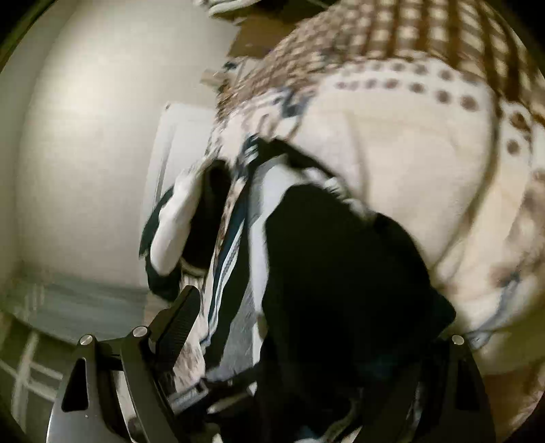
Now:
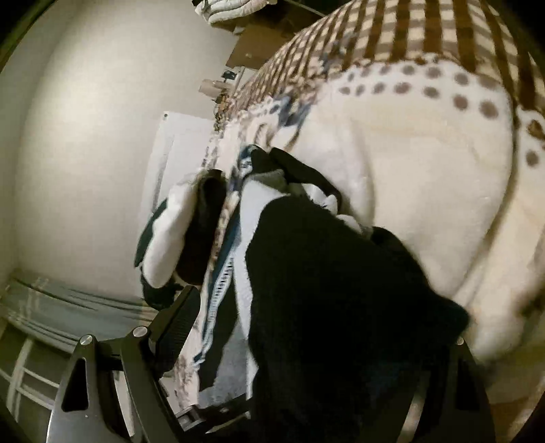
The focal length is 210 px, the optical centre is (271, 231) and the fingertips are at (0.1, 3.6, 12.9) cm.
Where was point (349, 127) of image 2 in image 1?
[344, 119]
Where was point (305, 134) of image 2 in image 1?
[305, 125]
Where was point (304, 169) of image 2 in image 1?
[306, 156]
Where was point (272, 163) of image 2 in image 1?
[276, 151]
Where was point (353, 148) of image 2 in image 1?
[348, 138]
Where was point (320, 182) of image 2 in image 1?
[321, 168]
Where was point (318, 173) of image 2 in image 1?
[317, 160]
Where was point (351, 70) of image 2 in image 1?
[346, 66]
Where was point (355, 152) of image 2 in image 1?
[350, 141]
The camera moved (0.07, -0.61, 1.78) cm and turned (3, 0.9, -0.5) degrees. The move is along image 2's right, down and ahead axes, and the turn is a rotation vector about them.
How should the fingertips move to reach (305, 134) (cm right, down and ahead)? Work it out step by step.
In image 1: (305, 125)
Lens distortion: too large to triangulate
Depth by eye: about 19.4 cm
Right of the camera: about 3.5 cm
Down from the camera: about -9.7 cm
Offset = (right, down, depth) - fingertips = (3.5, -9.7, 19.4) - (0.1, 3.6, 12.9) = (3.4, -13.3, 6.5) cm
Is that point where the fingertips would close? no
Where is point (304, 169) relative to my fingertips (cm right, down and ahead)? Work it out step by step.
In image 1: (306, 156)
Lens distortion: small
Without the rotation = (306, 156) rotated by (-3, -0.9, 0.5) degrees = (303, 169)
Parallax in x = 303 - 304 = -1 px, too small to triangulate
Depth by eye: about 16.9 cm
Right of the camera: about 2.8 cm
Down from the camera: about -5.2 cm
Offset = (right, down, depth) - fingertips = (2.8, -5.2, 16.9) - (0.1, 3.6, 12.9) = (2.7, -8.8, 4.0) cm
Is that point where the fingertips would close? no
